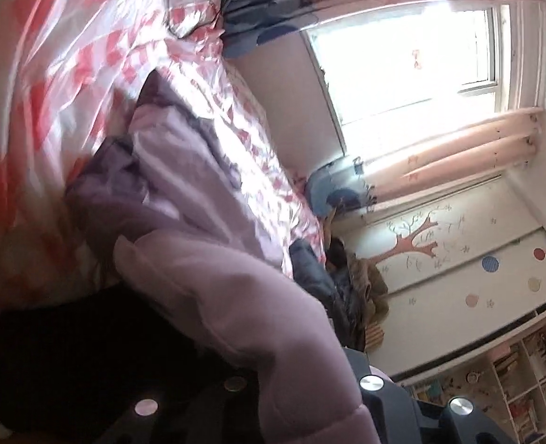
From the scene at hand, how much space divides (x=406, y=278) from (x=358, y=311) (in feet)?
2.193

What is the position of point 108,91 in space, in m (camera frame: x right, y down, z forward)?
(-0.217, -0.174, 0.305)

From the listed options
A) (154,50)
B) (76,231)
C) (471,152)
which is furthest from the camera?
(471,152)

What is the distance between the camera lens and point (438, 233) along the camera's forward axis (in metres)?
1.953

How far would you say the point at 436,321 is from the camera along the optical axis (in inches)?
63.82

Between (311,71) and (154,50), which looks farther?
(311,71)

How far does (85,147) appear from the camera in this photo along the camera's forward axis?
0.248m

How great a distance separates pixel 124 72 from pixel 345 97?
140.5 cm

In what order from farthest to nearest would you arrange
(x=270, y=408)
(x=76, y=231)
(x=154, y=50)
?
(x=154, y=50) → (x=76, y=231) → (x=270, y=408)

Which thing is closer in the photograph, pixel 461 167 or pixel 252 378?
pixel 252 378

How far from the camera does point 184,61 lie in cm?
75.3

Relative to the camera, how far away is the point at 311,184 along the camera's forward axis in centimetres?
177.4

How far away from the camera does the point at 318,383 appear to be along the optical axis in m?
0.060

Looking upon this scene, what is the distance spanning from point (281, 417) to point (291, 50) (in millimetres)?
1486

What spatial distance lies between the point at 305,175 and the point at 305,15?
1015 millimetres

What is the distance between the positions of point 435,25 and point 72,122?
6.063ft

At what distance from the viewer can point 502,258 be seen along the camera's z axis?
1598mm

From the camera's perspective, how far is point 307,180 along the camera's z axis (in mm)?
1825

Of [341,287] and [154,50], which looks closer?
[154,50]

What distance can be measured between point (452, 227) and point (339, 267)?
1027mm

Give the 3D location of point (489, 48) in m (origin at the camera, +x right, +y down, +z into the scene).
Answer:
(1.371, -1.231, 1.258)

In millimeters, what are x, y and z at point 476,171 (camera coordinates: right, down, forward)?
(1491, -422, 1745)

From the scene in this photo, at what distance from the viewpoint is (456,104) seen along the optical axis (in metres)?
1.592
